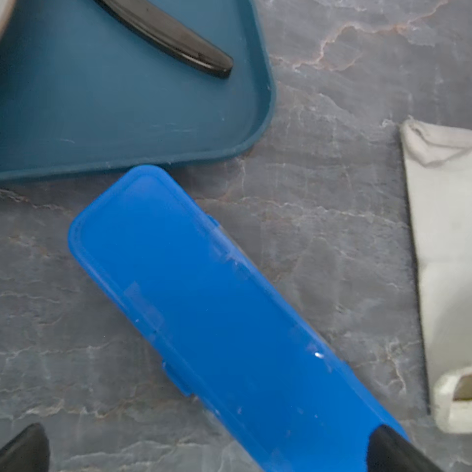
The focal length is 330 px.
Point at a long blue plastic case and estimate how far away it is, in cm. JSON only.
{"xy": [199, 308], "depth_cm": 13.0}
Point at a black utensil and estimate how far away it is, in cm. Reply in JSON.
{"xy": [138, 15], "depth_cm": 16.3}
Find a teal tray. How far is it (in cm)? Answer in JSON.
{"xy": [98, 118], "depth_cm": 15.5}
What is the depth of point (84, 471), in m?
0.126
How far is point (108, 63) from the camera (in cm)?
16.2
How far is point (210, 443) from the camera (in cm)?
13.6
